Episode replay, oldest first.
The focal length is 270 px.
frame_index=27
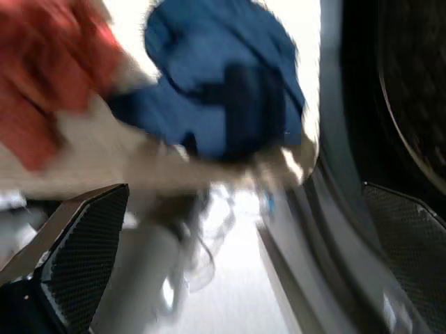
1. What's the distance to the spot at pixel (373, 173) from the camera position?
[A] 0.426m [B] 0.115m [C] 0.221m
C
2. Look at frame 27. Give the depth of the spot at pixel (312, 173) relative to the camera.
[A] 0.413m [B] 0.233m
B
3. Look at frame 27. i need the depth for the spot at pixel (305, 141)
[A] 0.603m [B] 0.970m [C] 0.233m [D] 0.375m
C
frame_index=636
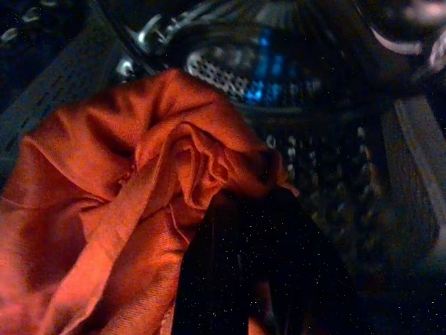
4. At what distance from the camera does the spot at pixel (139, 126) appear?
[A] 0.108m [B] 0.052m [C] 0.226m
A
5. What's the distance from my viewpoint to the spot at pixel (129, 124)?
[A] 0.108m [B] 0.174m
A
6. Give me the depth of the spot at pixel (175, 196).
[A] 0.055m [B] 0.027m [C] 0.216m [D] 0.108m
D
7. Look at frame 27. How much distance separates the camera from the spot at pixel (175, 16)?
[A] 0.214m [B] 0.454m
A
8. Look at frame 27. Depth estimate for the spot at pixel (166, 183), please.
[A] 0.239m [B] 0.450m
A
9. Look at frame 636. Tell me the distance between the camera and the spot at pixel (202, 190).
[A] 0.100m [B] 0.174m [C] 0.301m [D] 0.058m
A
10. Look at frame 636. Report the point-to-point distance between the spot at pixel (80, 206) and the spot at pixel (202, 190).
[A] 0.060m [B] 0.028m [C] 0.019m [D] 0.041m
A
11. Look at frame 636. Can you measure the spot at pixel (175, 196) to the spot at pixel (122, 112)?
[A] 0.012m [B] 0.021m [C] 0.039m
C
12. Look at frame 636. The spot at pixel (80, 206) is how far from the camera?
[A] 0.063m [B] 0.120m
B
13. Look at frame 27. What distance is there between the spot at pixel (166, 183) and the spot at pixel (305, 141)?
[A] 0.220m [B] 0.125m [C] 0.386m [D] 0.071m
B
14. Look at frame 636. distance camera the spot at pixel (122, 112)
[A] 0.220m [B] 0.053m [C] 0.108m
C
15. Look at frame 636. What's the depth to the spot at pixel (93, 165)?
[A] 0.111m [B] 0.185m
A
